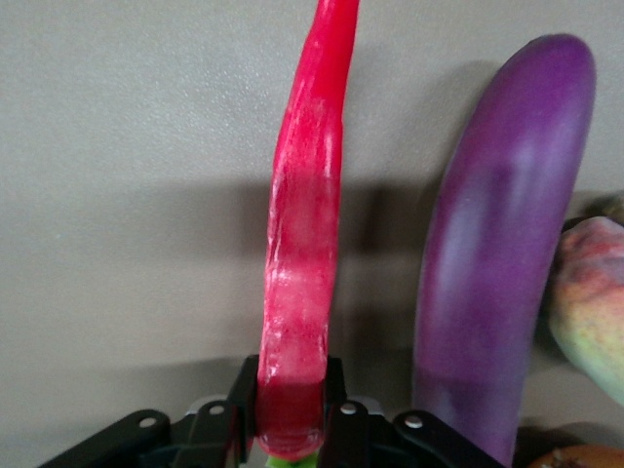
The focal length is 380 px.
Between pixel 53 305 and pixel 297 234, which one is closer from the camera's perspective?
pixel 297 234

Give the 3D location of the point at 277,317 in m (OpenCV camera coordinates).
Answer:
(-0.013, 0.027, 0.128)

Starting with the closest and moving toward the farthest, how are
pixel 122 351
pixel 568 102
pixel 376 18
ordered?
pixel 568 102
pixel 376 18
pixel 122 351

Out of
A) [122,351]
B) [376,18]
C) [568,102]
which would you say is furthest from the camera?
[122,351]

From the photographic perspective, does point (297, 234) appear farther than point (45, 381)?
No

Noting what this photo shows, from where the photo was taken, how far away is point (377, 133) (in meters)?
0.14

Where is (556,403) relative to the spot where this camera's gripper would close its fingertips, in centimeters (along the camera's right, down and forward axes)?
(11.7, 1.1, 0.2)

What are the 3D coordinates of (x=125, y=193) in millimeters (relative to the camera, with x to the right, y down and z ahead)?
(-71, -17, 140)

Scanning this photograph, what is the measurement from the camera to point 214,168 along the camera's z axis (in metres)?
0.14

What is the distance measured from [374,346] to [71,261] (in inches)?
4.91

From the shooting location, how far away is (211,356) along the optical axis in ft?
0.51

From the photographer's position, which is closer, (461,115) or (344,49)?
(344,49)

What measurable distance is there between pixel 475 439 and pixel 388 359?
0.04 metres

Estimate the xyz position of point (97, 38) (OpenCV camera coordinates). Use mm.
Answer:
(-75, -69, 129)

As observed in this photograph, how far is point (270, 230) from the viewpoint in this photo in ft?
0.41

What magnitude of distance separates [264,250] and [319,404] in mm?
60

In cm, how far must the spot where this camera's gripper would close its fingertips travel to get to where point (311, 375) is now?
3.8

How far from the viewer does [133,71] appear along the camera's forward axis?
0.432 ft

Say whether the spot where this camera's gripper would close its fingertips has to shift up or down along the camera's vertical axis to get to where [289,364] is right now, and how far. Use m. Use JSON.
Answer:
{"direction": "up", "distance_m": 0.019}

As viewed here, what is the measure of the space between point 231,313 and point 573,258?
127mm

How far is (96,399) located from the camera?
0.16m

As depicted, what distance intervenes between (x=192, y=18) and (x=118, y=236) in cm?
8.3

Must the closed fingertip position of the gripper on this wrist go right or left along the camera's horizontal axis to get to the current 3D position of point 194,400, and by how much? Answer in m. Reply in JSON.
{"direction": "left", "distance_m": 0.041}

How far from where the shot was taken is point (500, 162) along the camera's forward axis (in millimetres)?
111

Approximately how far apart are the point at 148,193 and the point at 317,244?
6.8 centimetres

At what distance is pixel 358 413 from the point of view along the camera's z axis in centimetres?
11.6

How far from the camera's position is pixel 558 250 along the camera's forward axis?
0.14 meters
